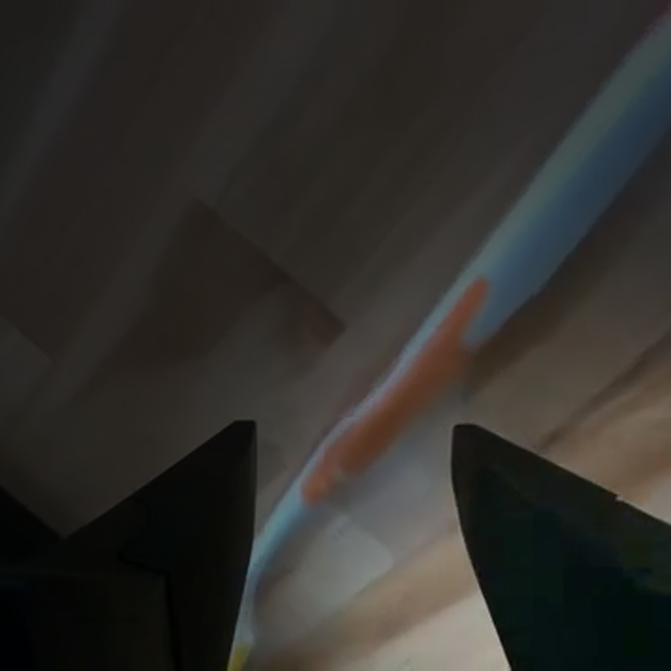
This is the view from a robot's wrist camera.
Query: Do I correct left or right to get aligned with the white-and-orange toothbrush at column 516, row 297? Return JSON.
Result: {"result": "right"}
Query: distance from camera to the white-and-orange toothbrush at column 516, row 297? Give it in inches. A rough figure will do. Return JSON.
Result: {"result_in": 4}
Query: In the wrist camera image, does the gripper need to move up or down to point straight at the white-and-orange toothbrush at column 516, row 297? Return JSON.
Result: {"result": "up"}
